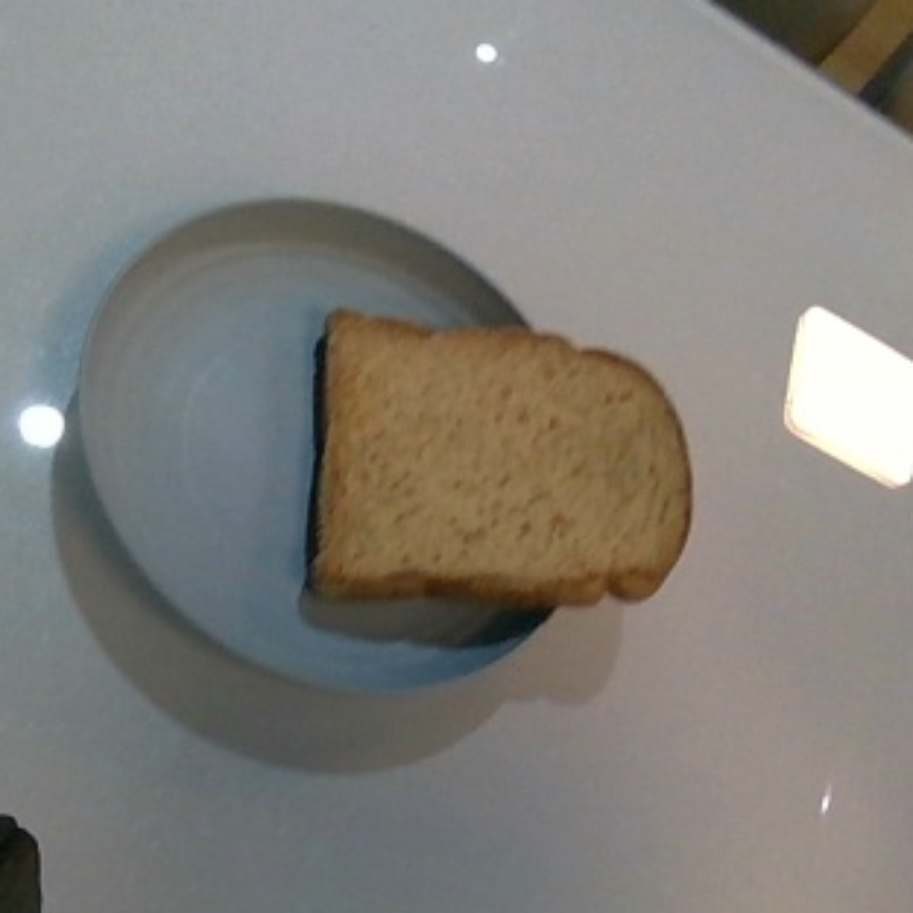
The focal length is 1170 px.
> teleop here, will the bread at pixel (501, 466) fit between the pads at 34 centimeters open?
Yes
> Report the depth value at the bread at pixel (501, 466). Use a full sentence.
In this image, the depth of the bread at pixel (501, 466) is roughly 41.8 centimeters.
